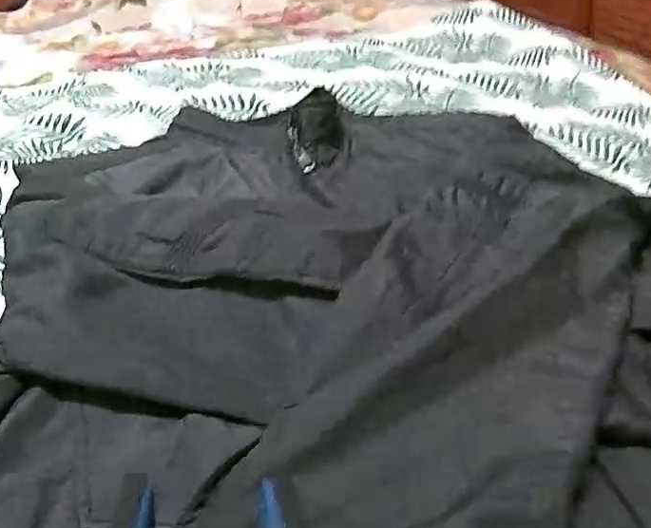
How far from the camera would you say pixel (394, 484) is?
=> 199 mm
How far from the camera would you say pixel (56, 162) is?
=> 444 mm
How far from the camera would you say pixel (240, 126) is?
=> 533 mm
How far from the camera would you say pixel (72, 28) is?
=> 1133 mm
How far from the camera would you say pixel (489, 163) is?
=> 456 mm
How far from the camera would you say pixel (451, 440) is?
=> 215 mm
